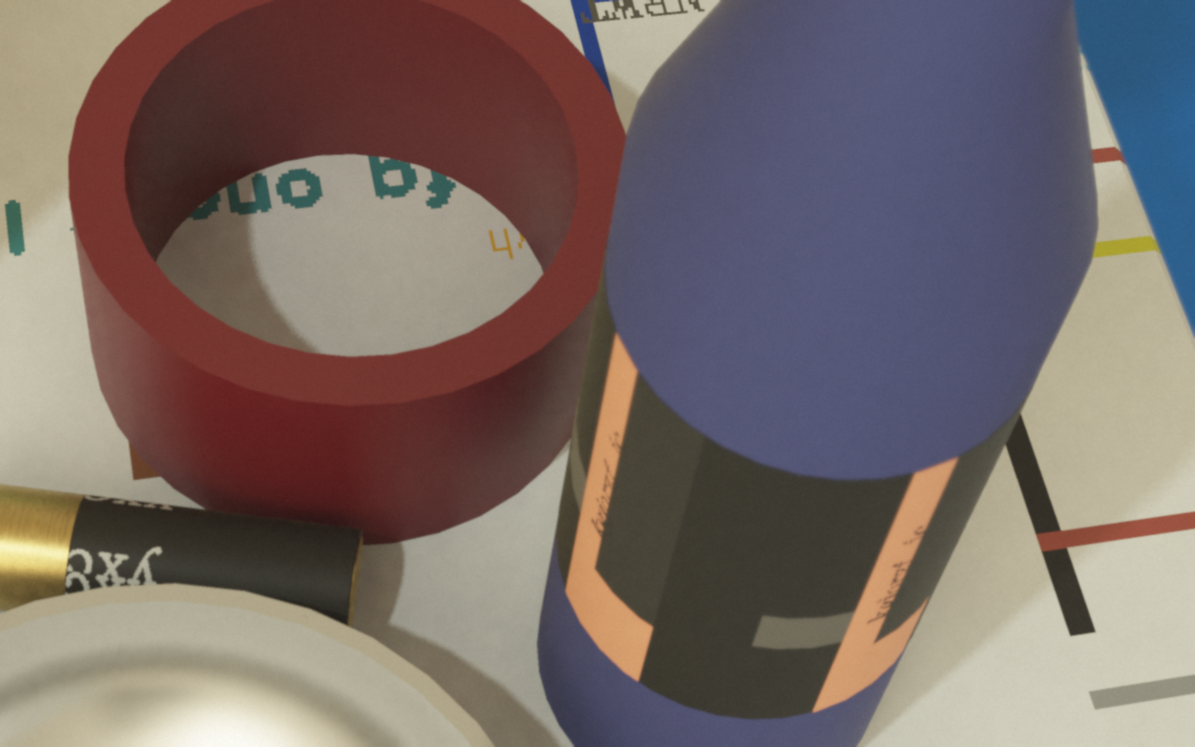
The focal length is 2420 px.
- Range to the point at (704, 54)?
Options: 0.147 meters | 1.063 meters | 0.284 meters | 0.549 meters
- 0.284 meters
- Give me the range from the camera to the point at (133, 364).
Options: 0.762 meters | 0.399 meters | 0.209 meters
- 0.399 meters
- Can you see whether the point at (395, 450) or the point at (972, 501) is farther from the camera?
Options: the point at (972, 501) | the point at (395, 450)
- the point at (395, 450)
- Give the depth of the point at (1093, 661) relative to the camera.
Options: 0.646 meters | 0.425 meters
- 0.425 meters
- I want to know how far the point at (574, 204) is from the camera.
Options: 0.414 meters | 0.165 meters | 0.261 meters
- 0.414 meters
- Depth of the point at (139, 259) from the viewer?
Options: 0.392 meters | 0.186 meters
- 0.392 meters
